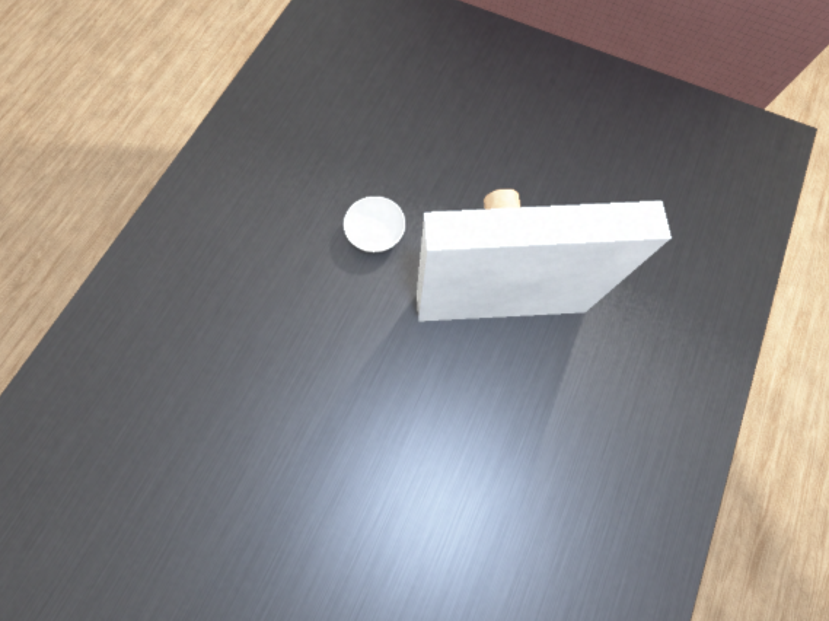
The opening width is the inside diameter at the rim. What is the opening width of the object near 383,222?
5.7 cm
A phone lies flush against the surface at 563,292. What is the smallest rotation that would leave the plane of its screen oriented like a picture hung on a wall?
0°
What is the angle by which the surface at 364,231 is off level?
0°
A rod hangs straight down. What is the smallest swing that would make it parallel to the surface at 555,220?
90°
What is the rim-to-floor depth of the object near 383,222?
1.3 cm
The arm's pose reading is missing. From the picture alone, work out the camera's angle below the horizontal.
72°
